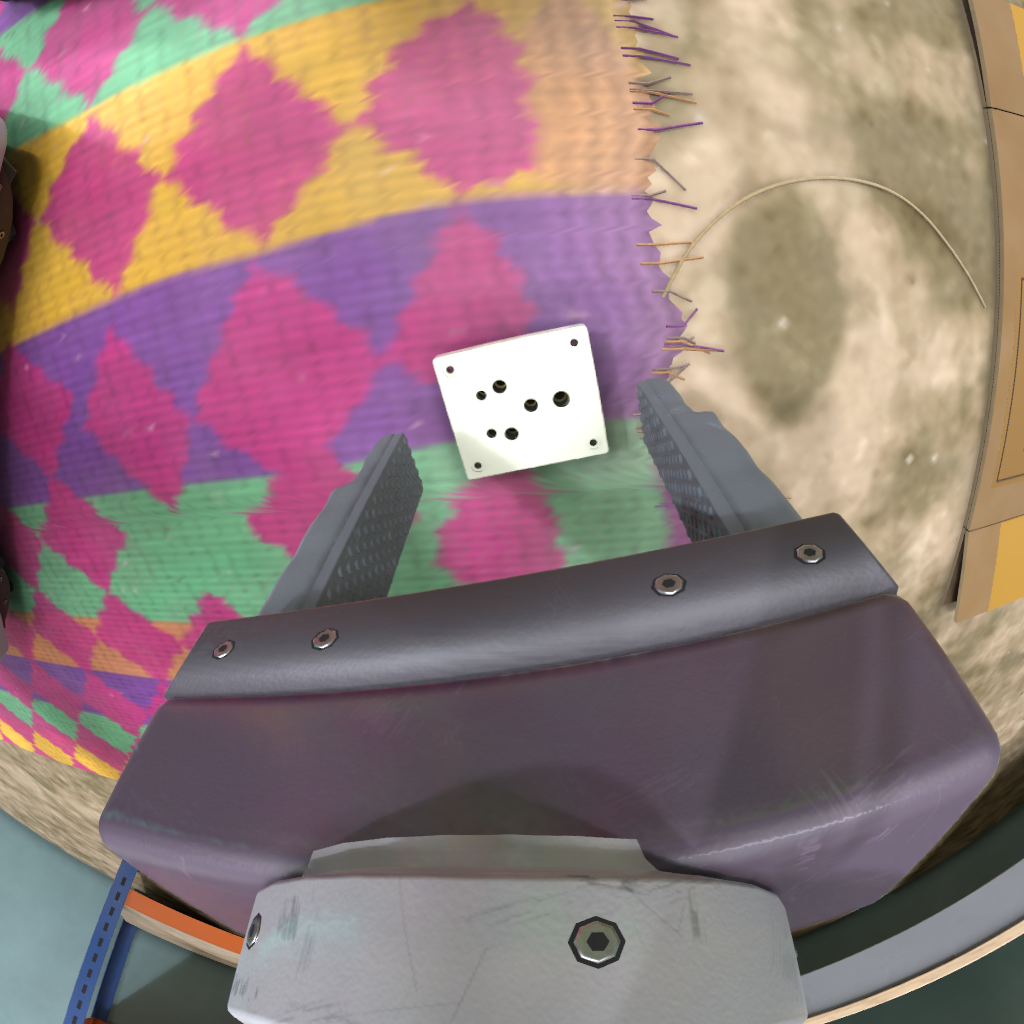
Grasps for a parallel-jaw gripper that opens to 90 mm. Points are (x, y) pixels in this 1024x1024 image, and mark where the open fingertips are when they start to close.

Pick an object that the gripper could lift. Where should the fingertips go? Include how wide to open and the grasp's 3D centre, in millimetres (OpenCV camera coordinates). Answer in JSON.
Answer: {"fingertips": [[432, 411], [618, 371]], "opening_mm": 85, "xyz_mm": [5, -53, 229]}

